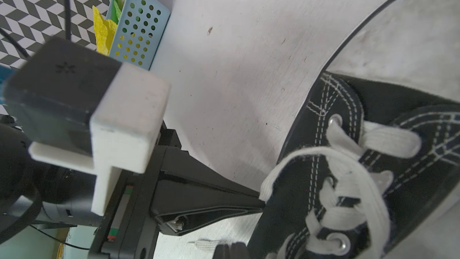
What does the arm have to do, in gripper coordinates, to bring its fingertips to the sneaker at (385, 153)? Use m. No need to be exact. right: 0.07 m, then up: 0.04 m, then forward: 0.02 m
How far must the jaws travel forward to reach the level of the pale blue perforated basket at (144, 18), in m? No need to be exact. 0.36 m
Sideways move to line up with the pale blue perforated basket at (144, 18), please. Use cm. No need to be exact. left: 13 cm
